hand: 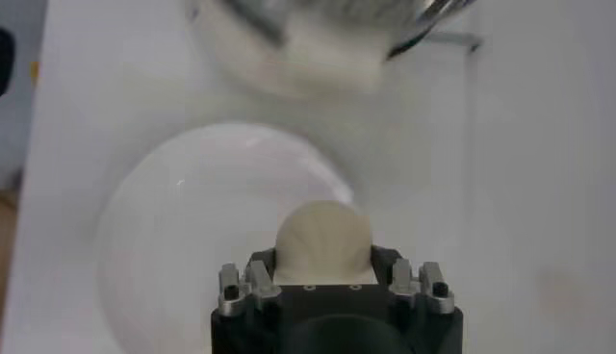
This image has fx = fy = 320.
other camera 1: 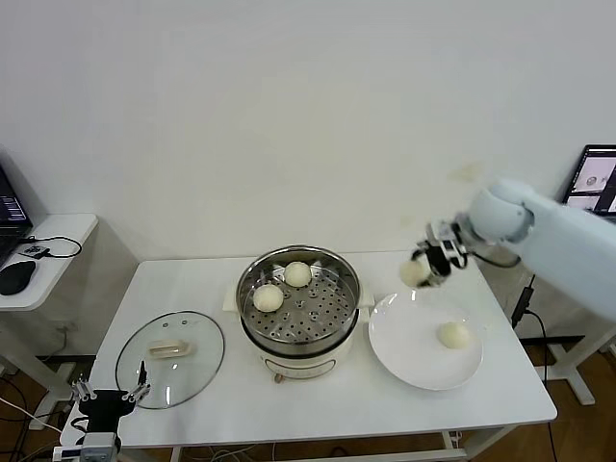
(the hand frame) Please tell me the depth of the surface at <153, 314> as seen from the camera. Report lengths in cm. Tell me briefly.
35.5 cm or so.
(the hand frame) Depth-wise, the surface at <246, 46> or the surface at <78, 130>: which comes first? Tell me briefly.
Should be the surface at <246, 46>.
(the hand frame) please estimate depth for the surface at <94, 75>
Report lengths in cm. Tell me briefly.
Roughly 35.2 cm from the viewpoint.
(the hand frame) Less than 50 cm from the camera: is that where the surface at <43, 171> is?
yes
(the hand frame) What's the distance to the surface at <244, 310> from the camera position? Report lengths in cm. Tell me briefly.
14.5 cm or so.
